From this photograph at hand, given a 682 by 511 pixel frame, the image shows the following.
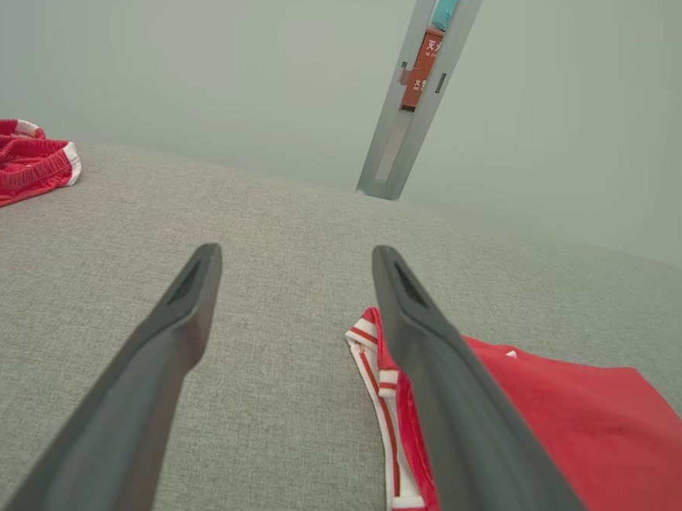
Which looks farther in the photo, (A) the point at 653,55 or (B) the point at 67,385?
(A) the point at 653,55

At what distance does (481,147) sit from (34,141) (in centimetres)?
73.9

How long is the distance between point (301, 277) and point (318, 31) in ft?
1.673

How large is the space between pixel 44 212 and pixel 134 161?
0.140 metres

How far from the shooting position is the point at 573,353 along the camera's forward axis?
13.10 inches

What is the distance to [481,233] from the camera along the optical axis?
1.596 ft

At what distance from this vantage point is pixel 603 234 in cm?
93.7

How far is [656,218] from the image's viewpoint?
926 mm

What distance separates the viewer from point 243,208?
0.371 metres

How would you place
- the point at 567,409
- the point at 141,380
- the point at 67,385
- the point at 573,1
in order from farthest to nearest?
the point at 573,1, the point at 567,409, the point at 67,385, the point at 141,380

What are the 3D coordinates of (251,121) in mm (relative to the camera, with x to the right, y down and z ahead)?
(-172, -259, 696)

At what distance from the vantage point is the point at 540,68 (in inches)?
27.36

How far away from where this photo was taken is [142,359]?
0.067 metres

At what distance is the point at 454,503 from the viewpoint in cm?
6.3

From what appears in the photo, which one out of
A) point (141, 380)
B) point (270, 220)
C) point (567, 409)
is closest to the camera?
point (141, 380)

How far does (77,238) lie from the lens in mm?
270

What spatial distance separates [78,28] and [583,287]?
32.98 inches

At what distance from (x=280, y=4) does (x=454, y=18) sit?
0.961 feet

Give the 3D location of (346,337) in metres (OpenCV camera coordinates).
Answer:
(0.003, 0.057, 0.269)

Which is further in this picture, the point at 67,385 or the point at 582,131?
the point at 582,131

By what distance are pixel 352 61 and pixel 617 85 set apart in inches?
19.43

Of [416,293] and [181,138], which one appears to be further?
[181,138]

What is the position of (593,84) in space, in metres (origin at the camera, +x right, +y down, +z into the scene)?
(0.459, -0.313, 0.725)
